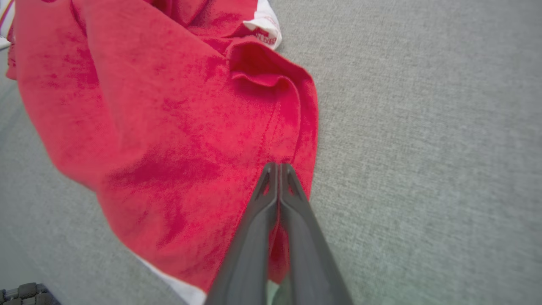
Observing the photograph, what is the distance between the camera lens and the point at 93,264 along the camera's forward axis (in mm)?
103

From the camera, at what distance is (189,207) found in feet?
0.315

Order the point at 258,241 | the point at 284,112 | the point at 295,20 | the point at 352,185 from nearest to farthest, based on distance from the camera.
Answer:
the point at 258,241, the point at 352,185, the point at 284,112, the point at 295,20

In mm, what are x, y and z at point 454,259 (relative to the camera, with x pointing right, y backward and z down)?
(68, -74, 40)

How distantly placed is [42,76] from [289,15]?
6.87 inches

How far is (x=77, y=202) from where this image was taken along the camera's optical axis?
0.398 ft

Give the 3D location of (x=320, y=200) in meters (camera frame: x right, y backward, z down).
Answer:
(0.022, -0.093, 0.022)

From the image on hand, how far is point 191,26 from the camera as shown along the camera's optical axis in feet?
0.511

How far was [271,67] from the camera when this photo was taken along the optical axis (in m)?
0.116

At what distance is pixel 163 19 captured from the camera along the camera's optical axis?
123 millimetres

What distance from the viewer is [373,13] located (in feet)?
0.501

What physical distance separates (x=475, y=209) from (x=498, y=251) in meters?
0.016

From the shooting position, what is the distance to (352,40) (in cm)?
13.9

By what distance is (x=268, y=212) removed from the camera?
0.242ft

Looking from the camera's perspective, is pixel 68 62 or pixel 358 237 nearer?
pixel 358 237

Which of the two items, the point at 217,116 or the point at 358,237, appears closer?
the point at 358,237

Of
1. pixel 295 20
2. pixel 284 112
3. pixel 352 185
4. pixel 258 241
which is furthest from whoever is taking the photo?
pixel 295 20

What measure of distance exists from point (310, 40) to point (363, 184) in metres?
0.107

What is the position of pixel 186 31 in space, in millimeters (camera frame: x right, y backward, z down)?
(-51, -126, -73)

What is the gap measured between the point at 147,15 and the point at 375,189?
0.508ft

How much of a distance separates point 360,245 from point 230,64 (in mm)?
110

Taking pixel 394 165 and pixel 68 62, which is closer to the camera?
pixel 394 165

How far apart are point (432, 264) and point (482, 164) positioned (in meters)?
0.049
